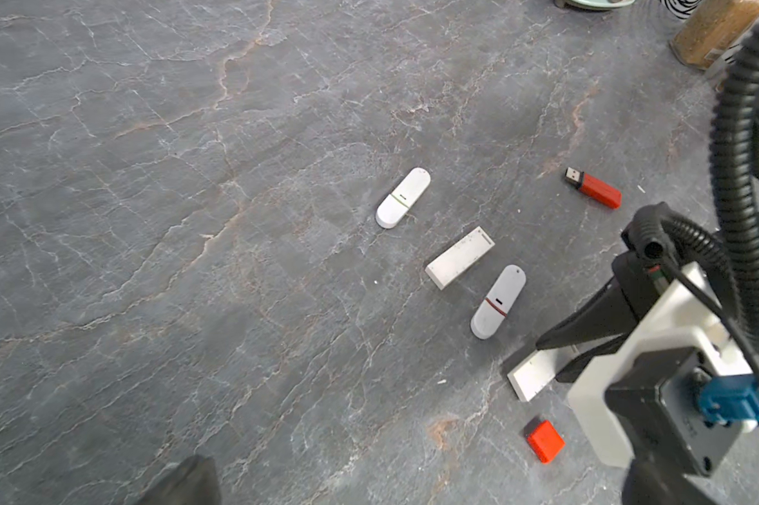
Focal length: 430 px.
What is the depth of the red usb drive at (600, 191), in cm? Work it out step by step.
Actual size: about 5.4 cm
Edge pixels: (565, 172), (620, 203)
Size in pixels = sqrt((620 - 565)^2 + (203 - 172)^2) = 63 px
Distance = focal length * actual size / size in pixels = 430 * 5.4 / 63 = 36.9 cm
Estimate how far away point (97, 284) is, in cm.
23.6
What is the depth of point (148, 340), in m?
0.230
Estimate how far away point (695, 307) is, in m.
0.174
